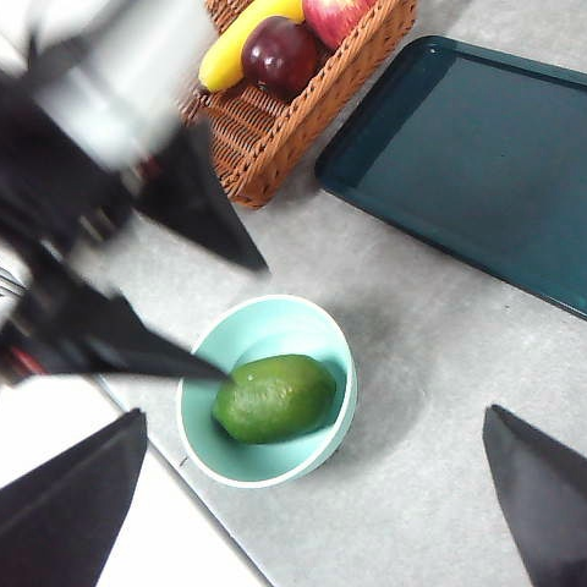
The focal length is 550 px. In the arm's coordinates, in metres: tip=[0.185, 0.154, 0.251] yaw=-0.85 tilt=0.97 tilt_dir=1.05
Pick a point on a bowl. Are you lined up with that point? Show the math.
Bowl: at (263, 327)
Spot straight below the gripper: (488, 540)
Offset right in the image ≈ -0.126 m
Offset up in the image ≈ 0.136 m
Image right, in the arm's axes = (cos(yaw), sin(yaw)) = (cos(-0.85), sin(-0.85)) = (0.660, -0.751)
Image up, in the arm's axes = (-sin(yaw), cos(yaw)) = (0.751, 0.660)
Move = offset right × image right + offset up × image up = -0.126 × (0.660, -0.751) + 0.136 × (0.751, 0.660) = (0.019, 0.184) m
New position = tip + move = (0.185, 0.154) + (0.019, 0.184) = (0.204, 0.338) m
Distance to move = √(0.019² + 0.184²) = 0.185 m
Lined up (within 0.02 m)? 0.185 ≥ 0.02, so no
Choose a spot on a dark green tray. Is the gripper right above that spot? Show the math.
Dark green tray: at (552, 176)
Spot straight below the gripper: (488, 540)
Offset right in the image ≈ 0.077 m
Offset up in the image ≈ 0.224 m
Image right, in the arm's axes = (cos(yaw), sin(yaw)) = (cos(-0.85), sin(-0.85)) = (0.660, -0.751)
Image up, in the arm's axes = (-sin(yaw), cos(yaw)) = (0.751, 0.660)
Move = offset right × image right + offset up × image up = 0.077 × (0.660, -0.751) + 0.224 × (0.751, 0.660) = (0.219, 0.090) m
New position = tip + move = (0.185, 0.154) + (0.219, 0.090) = (0.404, 0.244) m
Distance to move = √(0.219² + 0.090²) = 0.237 m
Lined up (within 0.02 m)? 0.237 ≥ 0.02, so no
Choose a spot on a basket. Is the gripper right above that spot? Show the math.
Basket: at (263, 159)
Spot straight below the gripper: (488, 540)
Offset right in the image ≈ -0.114 m
Offset up in the image ≈ 0.257 m
Image right, in the arm's axes = (cos(yaw), sin(yaw)) = (cos(-0.85), sin(-0.85)) = (0.660, -0.751)
Image up, in the arm's axes = (-sin(yaw), cos(yaw)) = (0.751, 0.660)
Move = offset right × image right + offset up × image up = -0.114 × (0.660, -0.751) + 0.257 × (0.751, 0.660) = (0.118, 0.255) m
New position = tip + move = (0.185, 0.154) + (0.118, 0.255) = (0.303, 0.409) m
Distance to move = √(0.118² + 0.255²) = 0.281 m
Lined up (within 0.02 m)? 0.281 ≥ 0.02, so no
